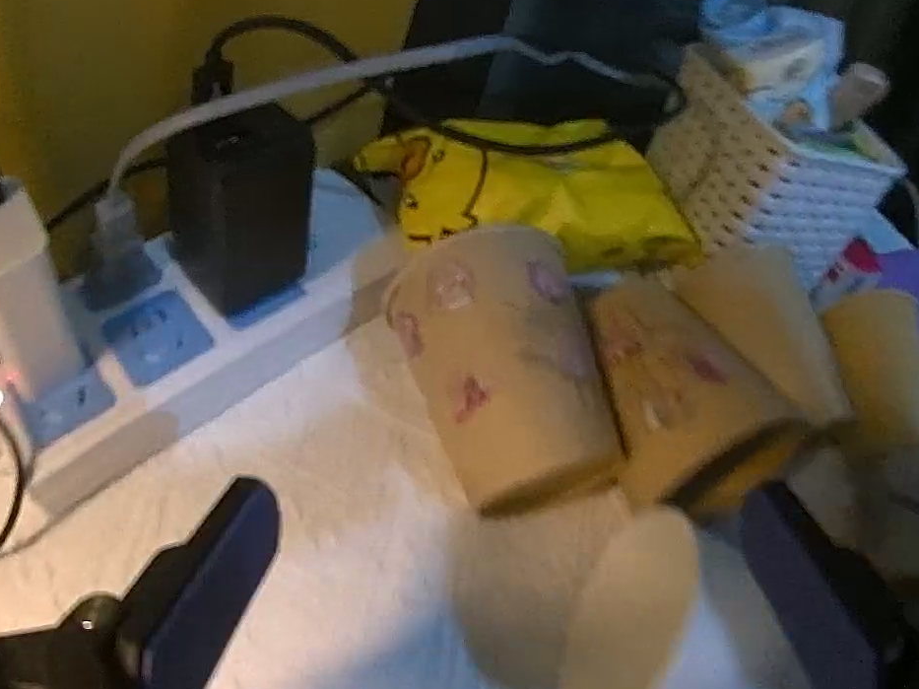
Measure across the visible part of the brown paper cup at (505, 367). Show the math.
Physical size ≈ 5.7 cm
Edges: (423, 394), (589, 340)
Size in pixels = √((589 − 423)² + (394 − 340)²) = 175 px
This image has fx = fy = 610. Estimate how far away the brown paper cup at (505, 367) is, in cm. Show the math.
Depth = focal length × physical size / size in pixels = 610 × 5.7 / 175 = 19.9 cm
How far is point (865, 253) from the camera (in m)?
0.307
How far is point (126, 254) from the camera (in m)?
0.178
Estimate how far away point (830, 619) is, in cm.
7.4
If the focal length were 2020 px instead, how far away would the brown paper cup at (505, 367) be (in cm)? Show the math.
Depth = focal length × physical size / size in pixels = 2020 × 5.7 / 175 = 65.8 cm
